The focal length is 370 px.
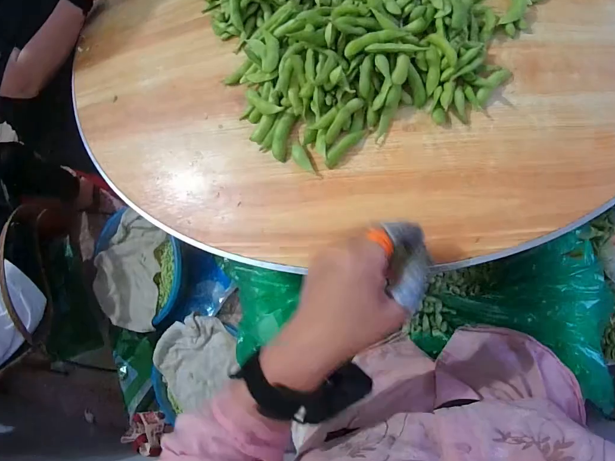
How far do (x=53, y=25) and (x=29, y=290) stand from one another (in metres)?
0.763

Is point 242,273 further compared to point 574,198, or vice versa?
point 242,273

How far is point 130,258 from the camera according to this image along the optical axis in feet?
3.768

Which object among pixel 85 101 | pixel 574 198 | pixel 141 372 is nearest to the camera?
pixel 574 198

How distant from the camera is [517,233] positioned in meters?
0.278

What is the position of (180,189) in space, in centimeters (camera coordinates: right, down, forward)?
(-14.0, -4.2, 38.7)

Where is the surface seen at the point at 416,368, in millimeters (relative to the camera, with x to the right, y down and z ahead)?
(121, 164, 394)

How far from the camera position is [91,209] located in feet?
4.614

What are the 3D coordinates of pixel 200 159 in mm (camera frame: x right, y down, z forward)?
(-118, -75, 384)

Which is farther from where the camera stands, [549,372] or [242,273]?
[242,273]

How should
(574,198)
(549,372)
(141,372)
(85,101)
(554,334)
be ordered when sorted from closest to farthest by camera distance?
(574,198)
(549,372)
(554,334)
(85,101)
(141,372)

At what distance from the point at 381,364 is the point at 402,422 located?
151mm

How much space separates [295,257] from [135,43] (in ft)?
1.416

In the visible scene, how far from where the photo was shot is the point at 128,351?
3.346 feet

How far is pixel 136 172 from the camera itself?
1.360ft

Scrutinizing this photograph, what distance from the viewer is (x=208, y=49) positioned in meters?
0.419

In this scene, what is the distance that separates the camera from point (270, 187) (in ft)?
1.160

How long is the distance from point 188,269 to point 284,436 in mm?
976

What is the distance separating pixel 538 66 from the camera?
290 mm

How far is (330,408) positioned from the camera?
29.8 cm

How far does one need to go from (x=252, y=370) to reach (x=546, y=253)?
0.416 metres

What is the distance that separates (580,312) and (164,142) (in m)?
0.587

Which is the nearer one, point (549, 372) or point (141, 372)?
point (549, 372)
